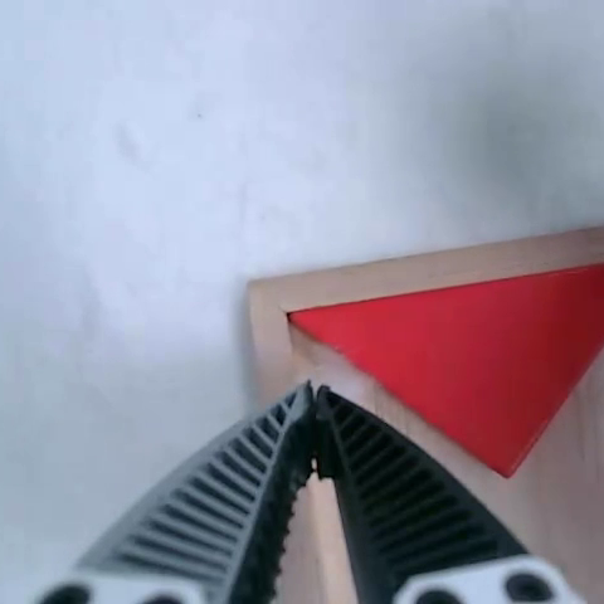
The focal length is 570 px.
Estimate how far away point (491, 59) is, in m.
0.163
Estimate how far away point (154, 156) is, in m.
0.163
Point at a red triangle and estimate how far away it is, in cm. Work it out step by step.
Location: (486, 352)
Opposite edges: (474, 283), (504, 476)
Size in the image = √((504 - 474)² + (476 - 283)²) = 195 px
True size ≈ 4.9 cm
Distance from the camera = focal length × true size / size in the image = 570 × 4.9 / 195 = 14.3 cm
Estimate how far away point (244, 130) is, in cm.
16.3
